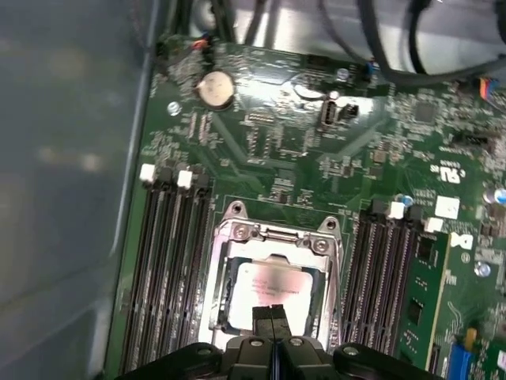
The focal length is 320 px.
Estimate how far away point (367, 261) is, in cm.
18.1
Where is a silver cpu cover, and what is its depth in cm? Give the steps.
Position in the image: (266, 264)
Edges: (209, 272), (339, 290)
Apparent size = sqrt((339 - 209)**2 + (290 - 272)**2) = 131 px
Physical size ~ 7.6 cm
Distance from the camera = focal length * physical size / apparent size = 320 * 7.6 / 131 = 18.6 cm
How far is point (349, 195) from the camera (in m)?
0.184
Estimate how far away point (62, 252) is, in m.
0.130
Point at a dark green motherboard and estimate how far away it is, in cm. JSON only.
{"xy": [421, 150], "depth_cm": 18.3}
